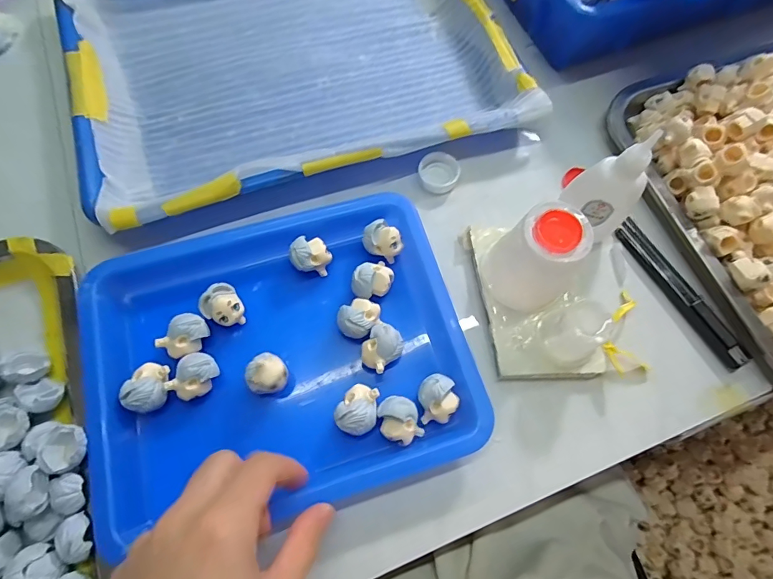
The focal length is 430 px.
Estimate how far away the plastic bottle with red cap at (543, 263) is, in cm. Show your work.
Opposite edges: (494, 300), (585, 216)
True size ~ 7.8 cm
Size in pixels = sqrt((585 - 494)**2 + (300 - 216)**2) = 124 px
Depth = focal length * true size / size in pixels = 430 * 7.8 / 124 = 27.0 cm
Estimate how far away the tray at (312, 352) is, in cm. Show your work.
Opposite edges: (87, 460), (477, 367)
True size ~ 24.8 cm
Size in pixels = sqrt((477 - 87)**2 + (460 - 367)**2) = 401 px
Depth = focal length * true size / size in pixels = 430 * 24.8 / 401 = 26.6 cm
